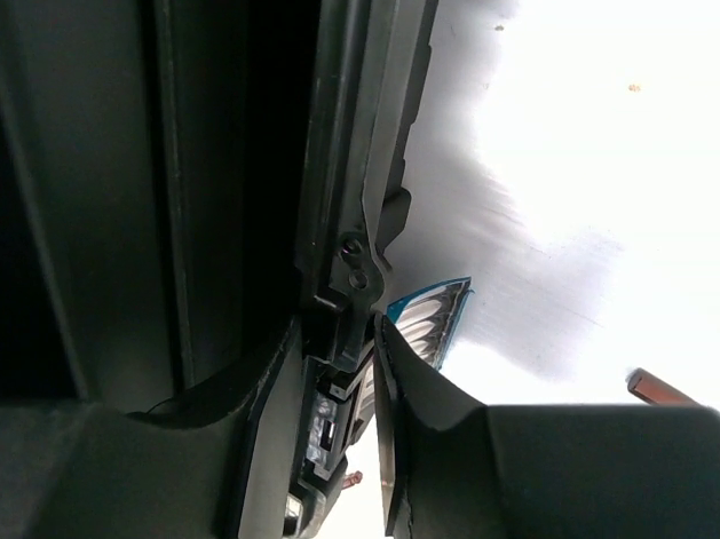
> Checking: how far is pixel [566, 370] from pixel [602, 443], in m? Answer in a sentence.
Pixel [602, 443] lies at a distance from pixel [566, 370] of about 0.209 m.
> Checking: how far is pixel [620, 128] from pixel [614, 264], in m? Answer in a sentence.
Pixel [614, 264] lies at a distance from pixel [620, 128] of about 0.056 m.
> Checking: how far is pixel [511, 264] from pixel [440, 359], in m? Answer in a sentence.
Pixel [440, 359] lies at a distance from pixel [511, 264] of about 0.067 m.
